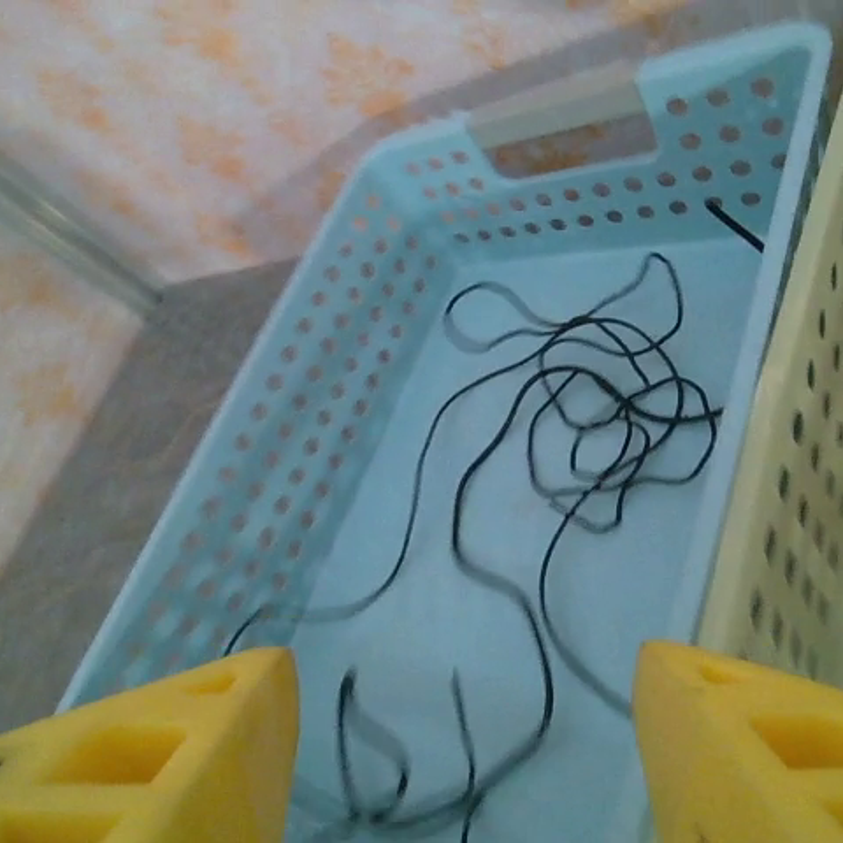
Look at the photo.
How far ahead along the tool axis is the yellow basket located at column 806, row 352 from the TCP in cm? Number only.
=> 8.6
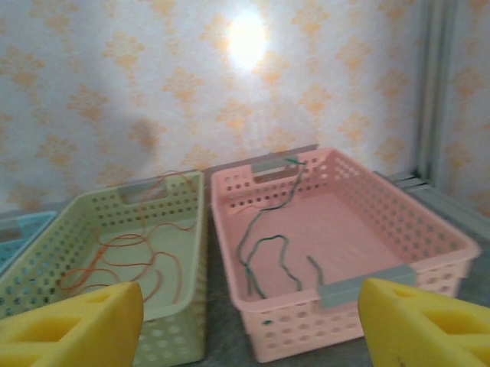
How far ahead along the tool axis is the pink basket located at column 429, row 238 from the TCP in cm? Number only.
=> 17.3
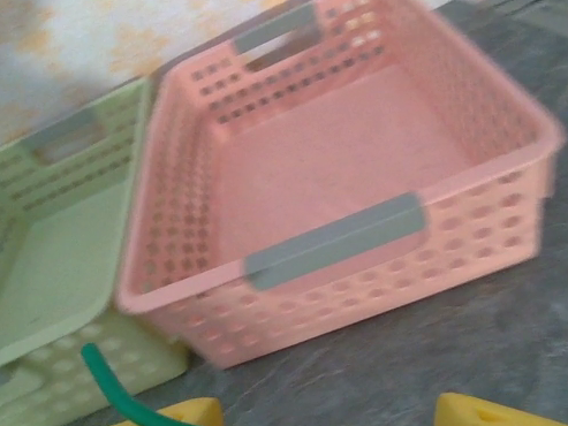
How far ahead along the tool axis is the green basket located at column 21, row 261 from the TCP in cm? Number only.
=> 31.0
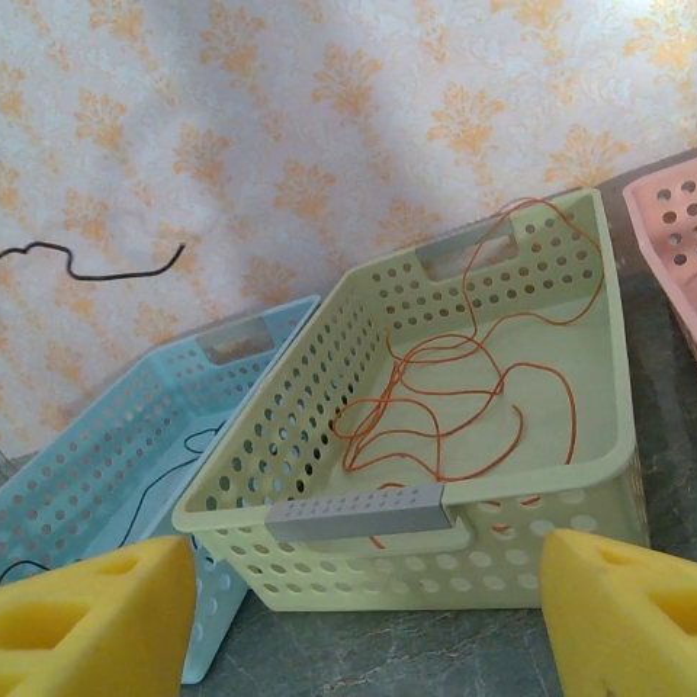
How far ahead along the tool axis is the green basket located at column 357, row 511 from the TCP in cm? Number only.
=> 9.5
